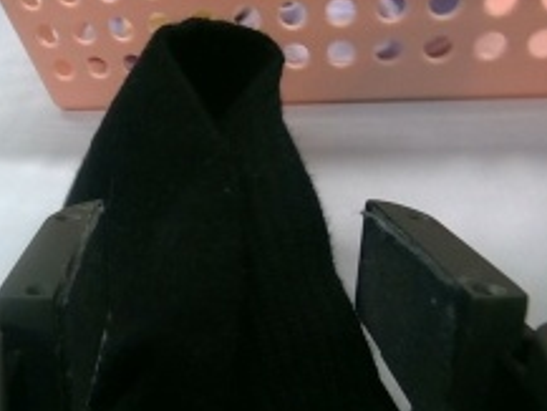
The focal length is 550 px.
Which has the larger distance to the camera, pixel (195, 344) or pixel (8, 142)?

Pixel (8, 142)

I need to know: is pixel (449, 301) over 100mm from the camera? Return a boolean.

False

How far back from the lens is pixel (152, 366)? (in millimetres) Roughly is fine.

Around 97mm

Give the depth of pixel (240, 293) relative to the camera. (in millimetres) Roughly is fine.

Around 101mm

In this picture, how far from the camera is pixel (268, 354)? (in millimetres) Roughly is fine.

Around 99mm

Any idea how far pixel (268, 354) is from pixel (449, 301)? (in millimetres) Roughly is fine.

Around 36mm

